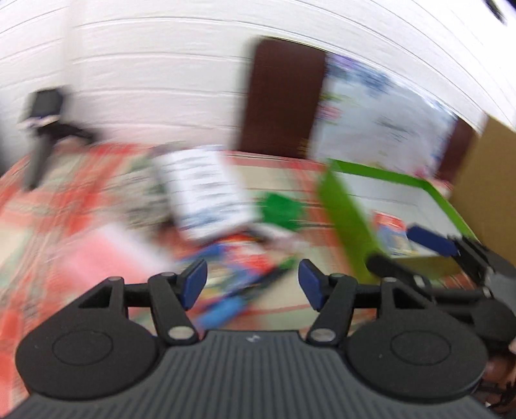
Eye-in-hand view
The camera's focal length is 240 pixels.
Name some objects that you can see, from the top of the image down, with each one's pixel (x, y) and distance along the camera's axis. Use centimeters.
1. green cardboard box: [349, 193]; 30.5 cm
2. white book: [208, 201]; 26.4 cm
3. green plastic object: [283, 211]; 29.9 cm
4. small red packet: [391, 230]; 33.1 cm
5. pink sponge: [98, 254]; 23.0 cm
6. red and blue packet: [235, 262]; 25.1 cm

